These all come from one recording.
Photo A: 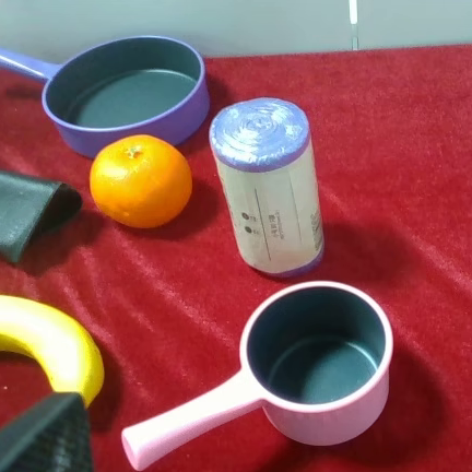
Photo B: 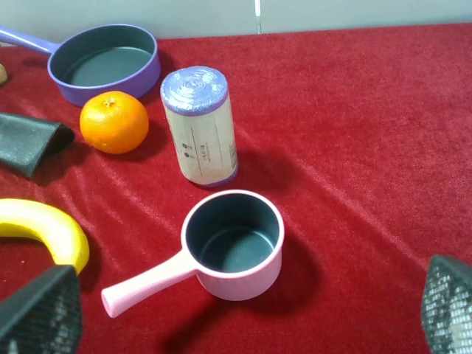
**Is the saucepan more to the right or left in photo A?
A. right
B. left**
A

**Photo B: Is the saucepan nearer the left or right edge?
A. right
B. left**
B

